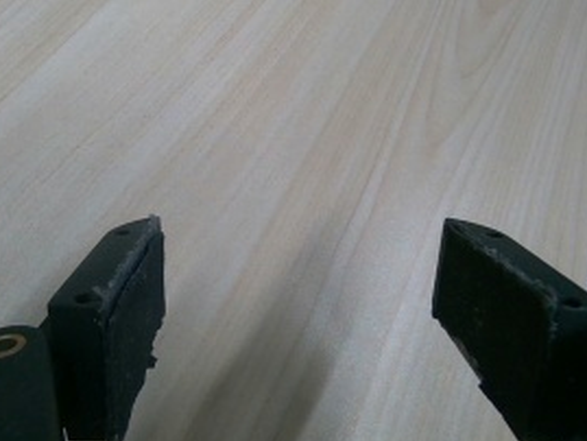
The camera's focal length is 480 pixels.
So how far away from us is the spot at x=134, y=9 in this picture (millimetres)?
156
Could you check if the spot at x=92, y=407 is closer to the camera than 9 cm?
yes
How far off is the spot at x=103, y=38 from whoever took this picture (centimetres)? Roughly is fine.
15
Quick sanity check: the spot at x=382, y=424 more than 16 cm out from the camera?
no
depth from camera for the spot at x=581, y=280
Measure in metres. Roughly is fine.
0.17
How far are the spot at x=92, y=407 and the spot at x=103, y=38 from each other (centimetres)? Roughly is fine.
12
